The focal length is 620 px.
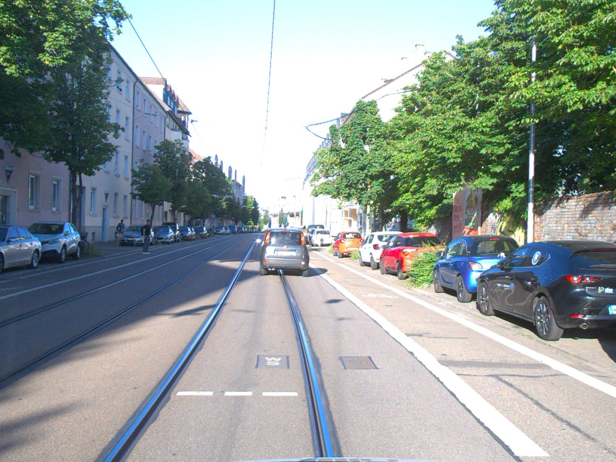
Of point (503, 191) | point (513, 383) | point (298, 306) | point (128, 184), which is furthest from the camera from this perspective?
point (128, 184)

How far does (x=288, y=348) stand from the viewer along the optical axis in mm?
7987

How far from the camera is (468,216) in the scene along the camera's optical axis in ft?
82.9

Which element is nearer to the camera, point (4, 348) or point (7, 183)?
point (4, 348)

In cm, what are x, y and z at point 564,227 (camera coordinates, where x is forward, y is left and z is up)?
(1714, -712, 10)

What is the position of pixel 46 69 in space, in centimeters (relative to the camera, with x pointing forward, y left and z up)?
(1686, 705, 415)

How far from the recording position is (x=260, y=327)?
31.8ft

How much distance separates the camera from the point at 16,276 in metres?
19.1

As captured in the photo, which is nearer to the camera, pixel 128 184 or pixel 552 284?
pixel 552 284

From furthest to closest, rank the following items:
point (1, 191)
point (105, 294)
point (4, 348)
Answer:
point (1, 191) → point (105, 294) → point (4, 348)

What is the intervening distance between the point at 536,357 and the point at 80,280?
1323 centimetres

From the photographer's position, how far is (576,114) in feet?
53.7

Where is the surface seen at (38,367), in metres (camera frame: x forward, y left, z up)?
(6.70, 2.88, -1.39)

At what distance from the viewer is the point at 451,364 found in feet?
23.9

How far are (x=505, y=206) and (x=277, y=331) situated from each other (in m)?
13.6

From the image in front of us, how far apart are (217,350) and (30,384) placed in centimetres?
238

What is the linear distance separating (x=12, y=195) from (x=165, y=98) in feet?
159

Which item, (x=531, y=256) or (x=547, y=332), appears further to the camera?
(x=531, y=256)

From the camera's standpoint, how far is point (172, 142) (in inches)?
2482

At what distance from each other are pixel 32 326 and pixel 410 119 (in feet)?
94.8

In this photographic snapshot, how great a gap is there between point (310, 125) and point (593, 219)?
1300 cm

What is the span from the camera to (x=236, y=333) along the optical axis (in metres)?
8.99

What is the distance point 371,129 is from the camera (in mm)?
31941
